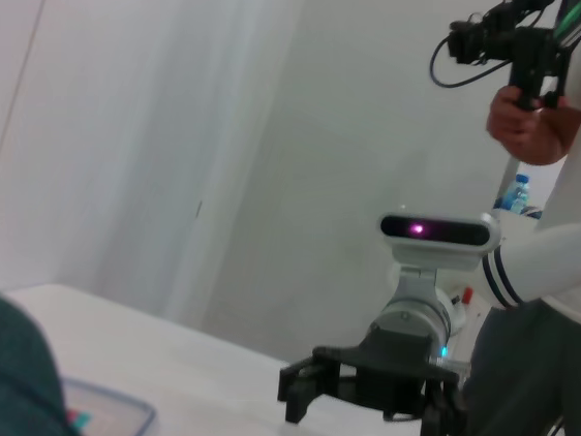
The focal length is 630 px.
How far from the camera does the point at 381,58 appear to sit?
5.422 feet

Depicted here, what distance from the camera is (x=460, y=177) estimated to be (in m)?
1.664

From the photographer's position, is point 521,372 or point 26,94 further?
point 521,372

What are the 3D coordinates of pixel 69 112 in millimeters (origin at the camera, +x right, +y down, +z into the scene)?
(-272, -131, 779)

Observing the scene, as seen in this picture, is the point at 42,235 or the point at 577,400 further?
the point at 577,400

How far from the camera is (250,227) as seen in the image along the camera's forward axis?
168.1 centimetres

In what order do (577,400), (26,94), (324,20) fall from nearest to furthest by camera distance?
(26,94) < (577,400) < (324,20)

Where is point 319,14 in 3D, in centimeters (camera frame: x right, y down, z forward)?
(7.6, -52.9, 164.4)

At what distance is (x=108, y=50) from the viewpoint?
0.814m

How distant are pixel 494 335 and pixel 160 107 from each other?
0.703 meters

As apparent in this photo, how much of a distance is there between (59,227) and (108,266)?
200 mm

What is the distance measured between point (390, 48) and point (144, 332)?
1114 millimetres

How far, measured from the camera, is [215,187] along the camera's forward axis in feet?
4.701

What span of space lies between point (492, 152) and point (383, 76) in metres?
0.348

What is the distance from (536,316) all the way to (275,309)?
771mm

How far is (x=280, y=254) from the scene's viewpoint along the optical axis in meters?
1.685

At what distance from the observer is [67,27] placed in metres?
0.719

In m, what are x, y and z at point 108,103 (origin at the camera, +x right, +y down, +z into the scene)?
(-0.249, -0.156, 0.860)

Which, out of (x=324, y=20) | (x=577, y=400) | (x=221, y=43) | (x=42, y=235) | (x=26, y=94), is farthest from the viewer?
(x=324, y=20)

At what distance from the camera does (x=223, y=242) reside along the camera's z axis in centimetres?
165.0

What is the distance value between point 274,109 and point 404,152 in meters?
0.362

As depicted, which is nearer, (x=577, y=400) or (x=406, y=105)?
(x=577, y=400)

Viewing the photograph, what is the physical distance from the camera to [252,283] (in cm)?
168.9
